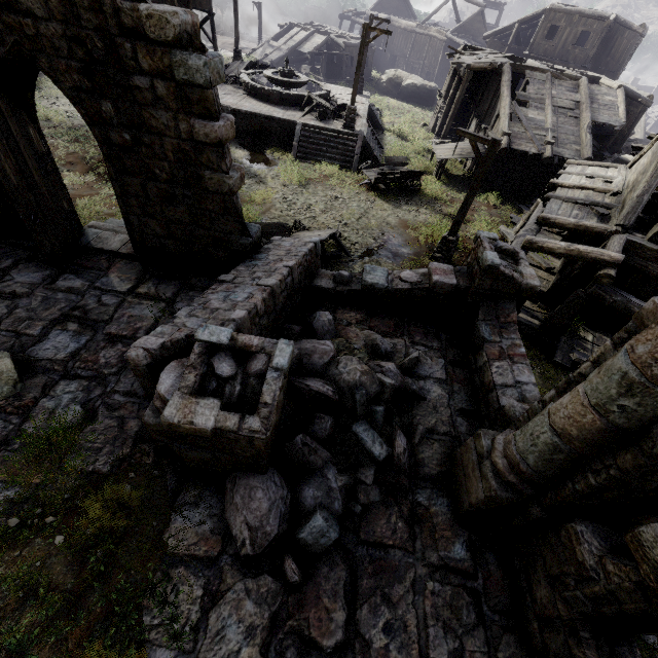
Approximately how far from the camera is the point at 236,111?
63.4ft

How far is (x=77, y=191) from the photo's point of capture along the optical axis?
14414mm

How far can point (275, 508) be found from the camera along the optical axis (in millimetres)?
4777

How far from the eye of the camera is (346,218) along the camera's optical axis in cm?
1545

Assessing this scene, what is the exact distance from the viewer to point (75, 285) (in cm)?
768

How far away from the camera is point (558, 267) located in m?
14.4

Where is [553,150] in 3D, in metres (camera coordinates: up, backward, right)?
(10.06, -18.56, 12.67)

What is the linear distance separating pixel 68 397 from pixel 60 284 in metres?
3.31

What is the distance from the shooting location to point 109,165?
6.96 metres

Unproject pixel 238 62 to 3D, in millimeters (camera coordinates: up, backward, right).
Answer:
(19640, -24219, -6698)

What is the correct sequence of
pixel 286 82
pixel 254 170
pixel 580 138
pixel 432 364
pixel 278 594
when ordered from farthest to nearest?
pixel 286 82, pixel 580 138, pixel 254 170, pixel 432 364, pixel 278 594

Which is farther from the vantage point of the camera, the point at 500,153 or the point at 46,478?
the point at 500,153

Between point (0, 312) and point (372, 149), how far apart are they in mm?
19307

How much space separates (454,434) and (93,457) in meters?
6.35

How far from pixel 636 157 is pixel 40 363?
22.9m

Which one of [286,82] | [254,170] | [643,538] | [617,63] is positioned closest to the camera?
[643,538]

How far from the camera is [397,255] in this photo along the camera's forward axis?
14.0 meters

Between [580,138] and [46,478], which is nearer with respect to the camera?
[46,478]

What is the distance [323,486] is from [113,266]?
7.43 meters

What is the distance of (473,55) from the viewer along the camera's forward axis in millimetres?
22047

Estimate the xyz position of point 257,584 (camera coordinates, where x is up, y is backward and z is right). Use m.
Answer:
(-3.47, -4.46, -0.97)

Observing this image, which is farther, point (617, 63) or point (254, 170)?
point (617, 63)

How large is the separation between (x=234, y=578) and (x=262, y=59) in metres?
45.7
